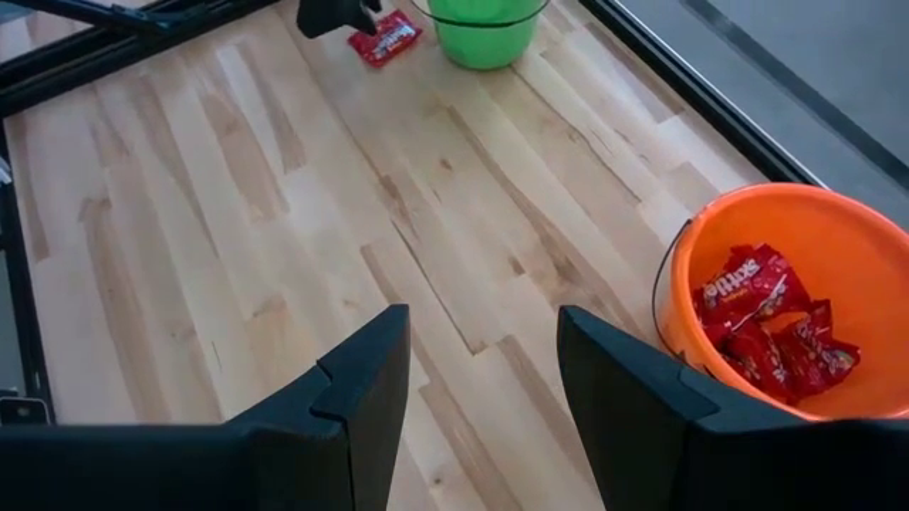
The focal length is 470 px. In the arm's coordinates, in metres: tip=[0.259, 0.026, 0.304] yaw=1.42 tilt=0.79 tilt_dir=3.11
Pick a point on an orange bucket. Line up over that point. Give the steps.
Orange bucket: at (844, 246)
Going straight down, the gripper lands at: (509, 426)
Error right in the picture ~ 0.248 m
Error up in the picture ~ 0.113 m
Picture right, in the arm's axes = (cos(yaw), sin(yaw)) = (cos(1.42), sin(1.42)) = (0.150, 0.989)
Picture up, in the arm's axes = (-sin(yaw), cos(yaw)) = (-0.989, 0.150)
Move = error right * picture right + error up * picture up = 0.248 * (0.150, 0.989) + 0.113 * (-0.989, 0.150) = (-0.075, 0.262) m
Goal = tip + move = (0.259, 0.026) + (-0.075, 0.262) = (0.184, 0.288) m
Length of the move = sqrt((-0.075)**2 + 0.262**2) = 0.273 m
Already lined up (within 0.02 m)? 0.273 >= 0.02, so no
